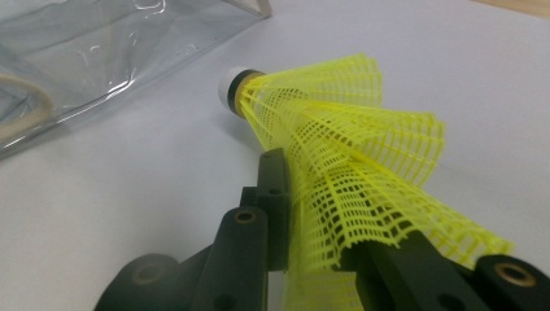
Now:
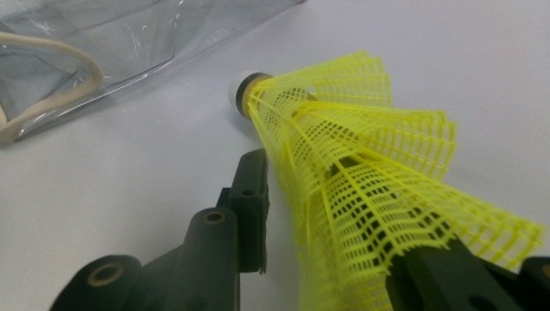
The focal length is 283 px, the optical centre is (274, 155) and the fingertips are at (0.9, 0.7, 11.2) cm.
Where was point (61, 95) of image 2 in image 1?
[8, 125]
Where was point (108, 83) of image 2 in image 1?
[60, 111]
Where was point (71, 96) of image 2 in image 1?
[19, 126]
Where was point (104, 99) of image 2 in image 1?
[57, 127]
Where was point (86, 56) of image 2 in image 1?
[31, 85]
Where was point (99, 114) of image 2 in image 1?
[50, 144]
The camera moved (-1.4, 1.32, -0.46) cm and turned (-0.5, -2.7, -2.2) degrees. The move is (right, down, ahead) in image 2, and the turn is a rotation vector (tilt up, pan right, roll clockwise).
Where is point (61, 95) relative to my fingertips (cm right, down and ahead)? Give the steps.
Same point in image 1: (8, 125)
Lens distortion: small
Without the rotation = (8, 125) rotated by (0.5, 2.7, 2.2) degrees = (33, 114)
Shift in x = 33 - 61 = -28 px
Pixels from centre = 33 - 274 = -241 px
Depth = (focal length × move right - pixels from centre × move ahead) / shift = (283 × (-1.4) - (-241) × (-0.46)) / (-28) = (-396.2 - 110.86) / (-28) = -507.06 / (-28) = 18.1 cm
Right of the camera ≈ -13.8 cm
Down from the camera ≈ -3.9 cm
Offset = (right, down, depth) - fingertips = (-13.8, -3.9, 18.1) - (0.9, 0.7, 11.2) = (-14.7, -4.6, 6.9) cm
Between the fingers? no
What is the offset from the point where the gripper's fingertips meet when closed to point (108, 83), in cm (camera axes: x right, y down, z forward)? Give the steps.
Same point in image 1: (60, 111)
Lens distortion: small
Without the rotation = (60, 111) rotated by (0.5, 2.7, 2.2) degrees = (82, 102)
Shift in x = 82 - 108 = -26 px
Pixels from centre = 82 - 274 = -192 px
Depth = (focal length × move right - pixels from centre × move ahead) / shift = (283 × (-1.4) - (-192) × (-0.46)) / (-26) = (-396.2 - 88.32) / (-26) = -484.52 / (-26) = 18.6 cm
Right of the camera = (x - centre x) × depth / focal length = (108 - 274) × 18.6 / 283 = -10.9 cm
Down from the camera = (y - centre y) × depth / focal length = (83 - 155) × 18.6 / 283 = -4.7 cm
Offset = (right, down, depth) - fingertips = (-10.9, -4.7, 18.6) - (0.9, 0.7, 11.2) = (-11.8, -5.4, 7.4) cm
Between the fingers? no
